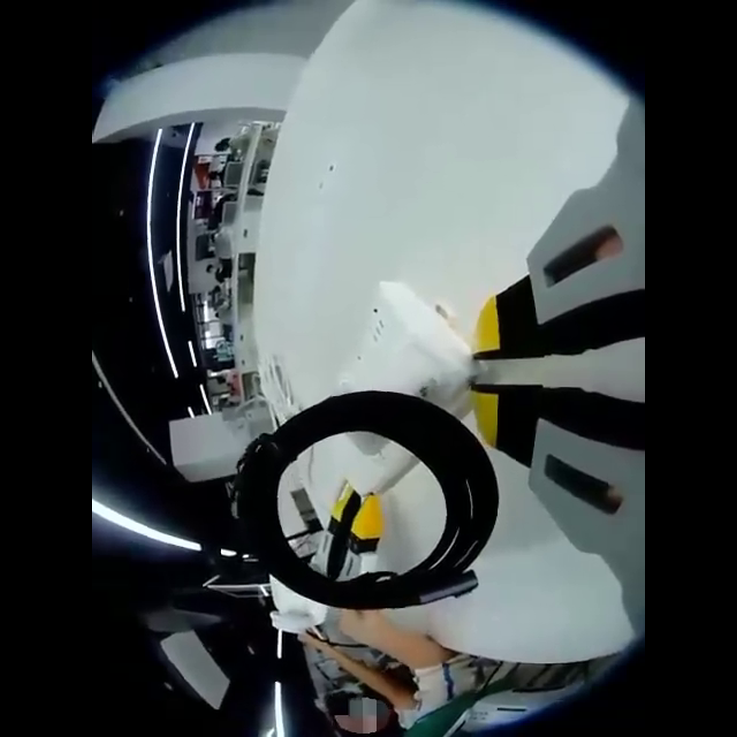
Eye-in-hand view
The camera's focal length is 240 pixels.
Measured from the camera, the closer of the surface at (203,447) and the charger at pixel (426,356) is the charger at pixel (426,356).
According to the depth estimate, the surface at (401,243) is 6.5 inches from the camera.
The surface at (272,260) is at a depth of 21.0 inches.
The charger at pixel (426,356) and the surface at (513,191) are 4.1 inches apart.
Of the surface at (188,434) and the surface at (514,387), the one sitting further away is the surface at (188,434).
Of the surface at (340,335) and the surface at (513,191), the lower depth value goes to the surface at (513,191).
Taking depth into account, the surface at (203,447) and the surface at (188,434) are 16.8 inches apart.
